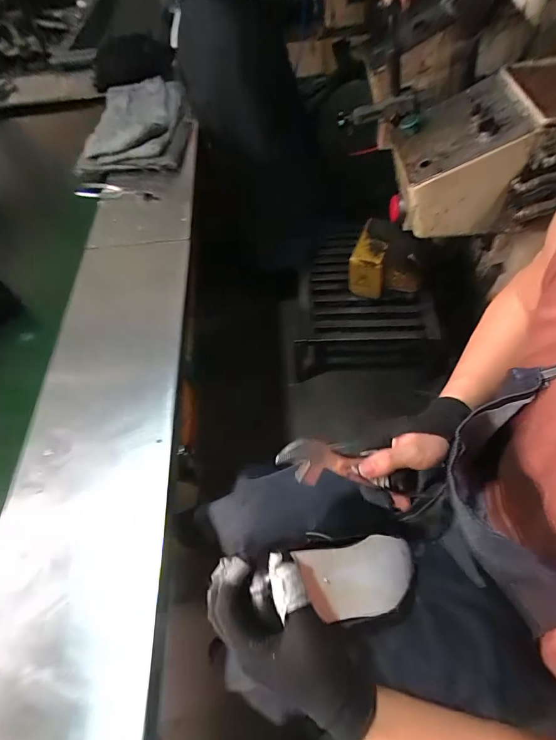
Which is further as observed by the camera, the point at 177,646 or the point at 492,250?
the point at 492,250

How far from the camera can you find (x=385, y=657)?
0.385 metres

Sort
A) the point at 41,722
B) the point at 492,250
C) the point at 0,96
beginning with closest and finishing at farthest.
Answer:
1. the point at 41,722
2. the point at 492,250
3. the point at 0,96

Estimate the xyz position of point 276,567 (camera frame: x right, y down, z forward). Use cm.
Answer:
(-0.1, 16.3, 30.0)

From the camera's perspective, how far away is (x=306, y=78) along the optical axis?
158.0 centimetres

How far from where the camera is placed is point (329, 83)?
4.993 ft

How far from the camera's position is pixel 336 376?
1.423 metres

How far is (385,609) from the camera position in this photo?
0.379 meters

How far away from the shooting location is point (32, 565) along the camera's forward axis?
17.98 inches

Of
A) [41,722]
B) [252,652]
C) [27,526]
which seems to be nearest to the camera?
[252,652]

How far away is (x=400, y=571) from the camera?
42.2cm

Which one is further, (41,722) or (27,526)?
(27,526)

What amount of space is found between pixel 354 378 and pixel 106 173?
1.021 metres

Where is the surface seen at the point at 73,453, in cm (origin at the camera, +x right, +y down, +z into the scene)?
(-30.0, 12.3, 53.8)

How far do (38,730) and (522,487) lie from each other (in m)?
0.533

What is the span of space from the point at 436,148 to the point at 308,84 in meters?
1.138

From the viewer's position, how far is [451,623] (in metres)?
0.422

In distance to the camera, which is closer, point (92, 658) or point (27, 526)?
point (92, 658)

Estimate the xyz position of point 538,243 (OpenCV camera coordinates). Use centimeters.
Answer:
(81.7, -39.6, 117.8)

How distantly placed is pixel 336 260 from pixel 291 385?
0.503m

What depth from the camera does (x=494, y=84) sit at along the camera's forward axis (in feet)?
2.540

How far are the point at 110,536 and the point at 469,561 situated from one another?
46.8cm

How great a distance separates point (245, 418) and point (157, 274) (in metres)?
0.675
